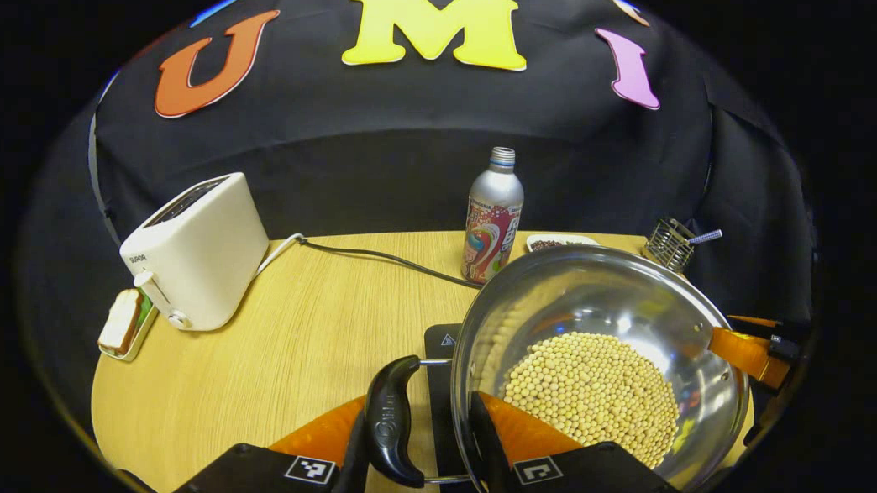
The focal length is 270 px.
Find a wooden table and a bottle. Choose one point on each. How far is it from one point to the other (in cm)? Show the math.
Wooden table: pixel (300, 347), depth: about 25.5 cm
Bottle: pixel (493, 221), depth: about 27.0 cm
Gap in the image plane: about 25.5 cm
Depth gap = 27.0 - 25.5 = 1.5 cm
Distance = sqrt(gap in the image plane^2 + depth gap^2) = sqrt(25.5^2 + 1.5^2) = 25.5 cm
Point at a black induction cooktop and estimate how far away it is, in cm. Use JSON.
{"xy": [440, 347], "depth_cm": 25.8}
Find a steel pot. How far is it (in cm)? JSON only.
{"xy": [636, 313], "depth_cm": 20.2}
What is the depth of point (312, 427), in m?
0.099
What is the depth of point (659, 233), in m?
0.363
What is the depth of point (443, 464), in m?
0.163
